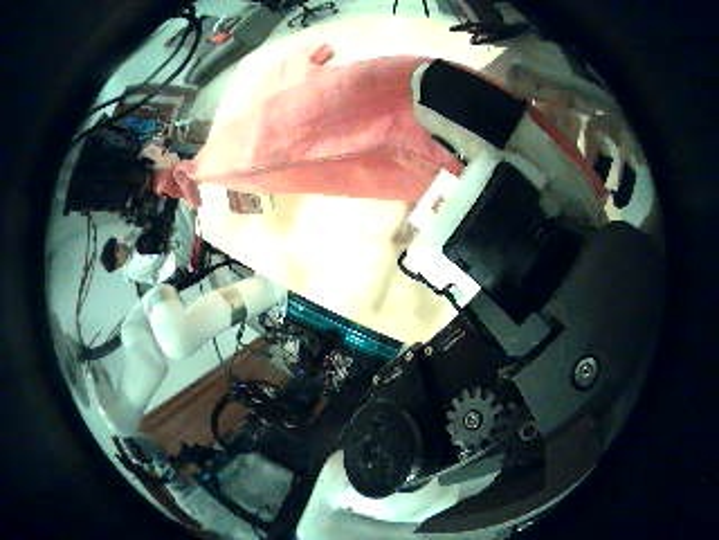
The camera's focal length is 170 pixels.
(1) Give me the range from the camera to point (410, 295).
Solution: It's about 11.0 in away.
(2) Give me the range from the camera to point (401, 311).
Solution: It's about 11.4 in away.
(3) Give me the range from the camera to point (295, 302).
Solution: It's about 17.4 in away.
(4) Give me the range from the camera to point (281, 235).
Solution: It's about 13.8 in away.
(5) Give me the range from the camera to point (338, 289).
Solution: It's about 12.9 in away.
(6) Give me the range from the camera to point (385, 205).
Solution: It's about 10.2 in away.
